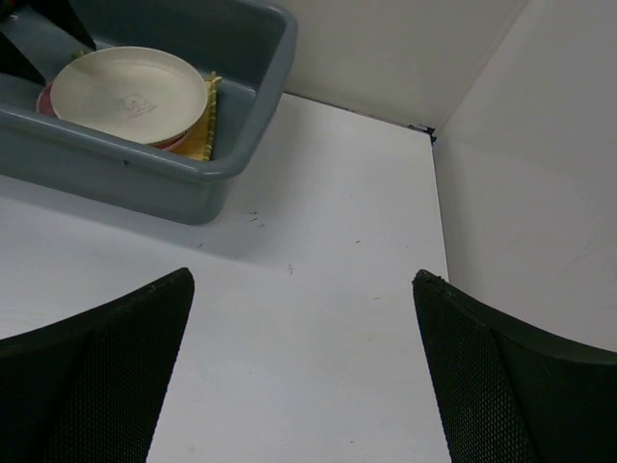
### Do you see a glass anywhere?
Nope

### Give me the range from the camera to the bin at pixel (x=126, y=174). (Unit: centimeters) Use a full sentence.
Measured from the camera, the bin at pixel (x=126, y=174) is 39.8 cm away.

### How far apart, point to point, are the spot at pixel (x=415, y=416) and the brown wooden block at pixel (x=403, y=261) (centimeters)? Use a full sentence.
I can't tell, because I don't see any brown wooden block.

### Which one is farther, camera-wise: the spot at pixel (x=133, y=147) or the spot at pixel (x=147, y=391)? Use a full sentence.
From the camera's viewpoint, the farther of the spot at pixel (x=133, y=147) and the spot at pixel (x=147, y=391) is the spot at pixel (x=133, y=147).

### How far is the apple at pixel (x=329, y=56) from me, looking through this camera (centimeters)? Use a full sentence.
No apple in view, so I can't say.

